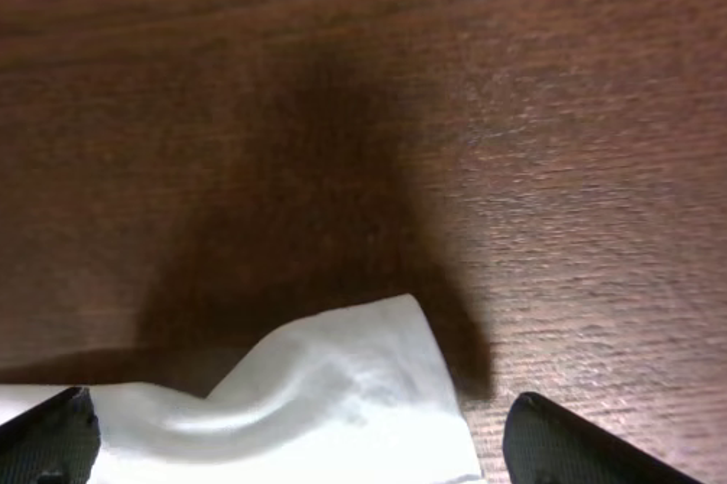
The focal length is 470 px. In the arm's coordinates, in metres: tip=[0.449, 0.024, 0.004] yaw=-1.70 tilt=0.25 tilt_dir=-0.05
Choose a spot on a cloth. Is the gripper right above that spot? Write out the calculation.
Cloth: pixel (328, 424)
Going straight down, the gripper lands at: (300, 398)
Error right in the image ≈ 0.007 m
Error up in the image ≈ -0.005 m
Image right, in the arm's axes = (cos(yaw), sin(yaw)) = (cos(-1.70), sin(-1.70)) = (-0.129, -0.992)
Image up, in the arm's axes = (-sin(yaw), cos(yaw)) = (0.992, -0.129)
Move = error right × image right + error up × image up = 0.007 × (-0.129, -0.992) + (-0.005) × (0.992, -0.129) = (-0.006, -0.006) m
Target = tip + move = (0.449, 0.024) + (-0.006, -0.006) = (0.443, 0.018) m
Distance to move = √((-0.006)² + (-0.006)²) = 0.008 m
Lined up (within 0.02 m)? 0.008 < 0.02, so yes
